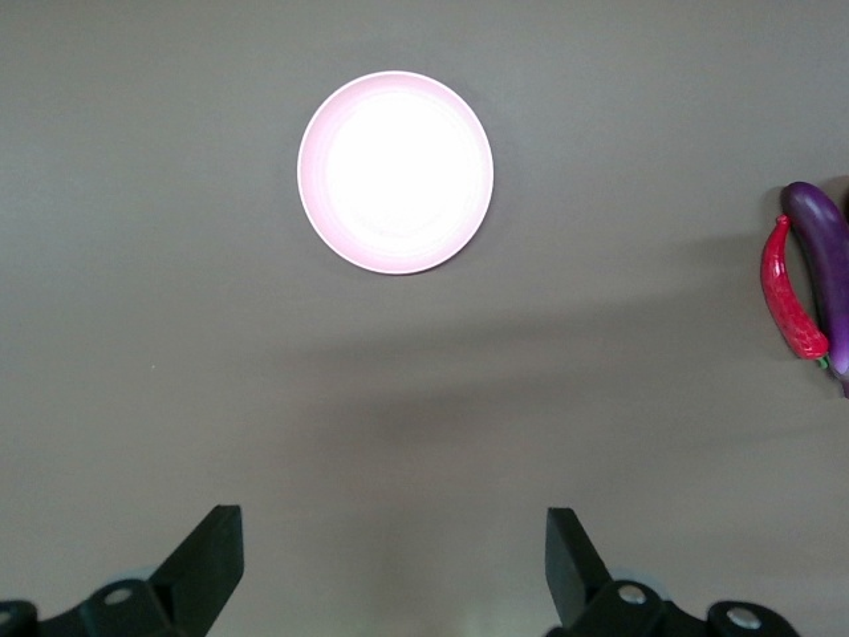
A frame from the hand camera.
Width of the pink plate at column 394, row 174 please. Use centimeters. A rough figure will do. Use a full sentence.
The physical width of the pink plate at column 394, row 174 comes out to 20 centimeters.
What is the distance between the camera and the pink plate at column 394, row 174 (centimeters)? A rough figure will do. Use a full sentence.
From where the picture was taken, the pink plate at column 394, row 174 is about 53 centimeters away.
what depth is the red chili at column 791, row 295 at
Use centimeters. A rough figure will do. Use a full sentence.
Looking through the camera, the red chili at column 791, row 295 is about 53 centimeters away.
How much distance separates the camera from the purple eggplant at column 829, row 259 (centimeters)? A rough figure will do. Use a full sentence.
In this image, the depth of the purple eggplant at column 829, row 259 is roughly 52 centimeters.
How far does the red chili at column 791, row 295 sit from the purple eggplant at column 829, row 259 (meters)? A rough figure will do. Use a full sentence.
The segment joining the purple eggplant at column 829, row 259 and the red chili at column 791, row 295 has a length of 0.05 meters.
